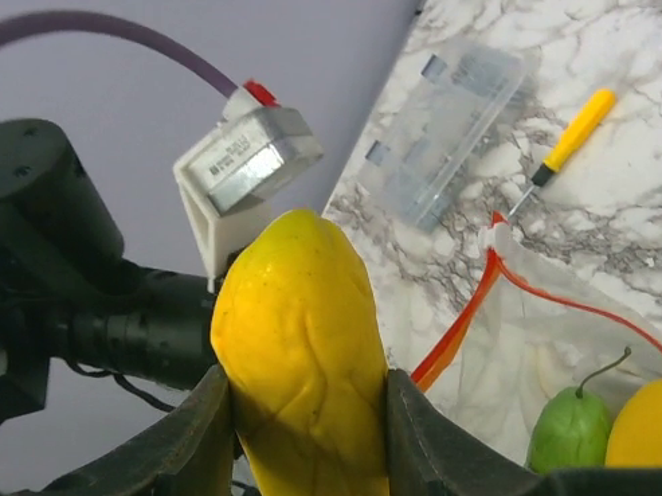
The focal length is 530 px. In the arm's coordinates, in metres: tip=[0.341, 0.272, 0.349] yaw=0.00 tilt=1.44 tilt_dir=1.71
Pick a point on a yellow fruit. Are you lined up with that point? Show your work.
Yellow fruit: at (296, 339)
Where the gripper would land if lowered vertically: (317, 379)
Gap right in the image ≈ 0.021 m, ignoring height (the point only appears left of the landing spot because of the viewpoint)
Gap up in the image ≈ -0.003 m
Image right, in the arm's axes = (cos(yaw), sin(yaw)) = (cos(0.00), sin(0.00)) = (1.000, 0.000)
Image up, in the arm's axes = (-sin(yaw), cos(yaw)) = (0.000, 1.000)
Move = gap right * image right + gap up * image up = 0.021 * (1.000, 0.000) + (-0.003) * (0.000, 1.000) = (0.021, -0.003) m
Goal = tip + move = (0.341, 0.272) + (0.021, -0.003) = (0.362, 0.269) m
Length of the move = sqrt(0.021^2 + (-0.003)^2) = 0.021 m
Lined up (within 0.02 m)? 0.021 >= 0.02, so no
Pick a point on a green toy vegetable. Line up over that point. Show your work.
Green toy vegetable: at (572, 428)
Where the gripper would land if lowered vertically: (317, 379)
Gap right in the image ≈ -0.005 m, ignoring height (the point only appears right of the landing spot because of the viewpoint)
Gap up in the image ≈ 0.020 m, ignoring height (the point only appears below the landing spot because of the viewpoint)
Image right, in the arm's axes = (cos(yaw), sin(yaw)) = (cos(0.00), sin(0.00)) = (1.000, 0.000)
Image up, in the arm's axes = (-sin(yaw), cos(yaw)) = (0.000, 1.000)
Move = gap right * image right + gap up * image up = -0.005 * (1.000, 0.000) + 0.020 * (0.000, 1.000) = (-0.005, 0.020) m
Goal = tip + move = (0.341, 0.272) + (-0.005, 0.020) = (0.336, 0.292) m
Length of the move = sqrt((-0.005)^2 + 0.020^2) = 0.021 m
Lined up before the move (within 0.02 m)? 0.021 >= 0.02, so no
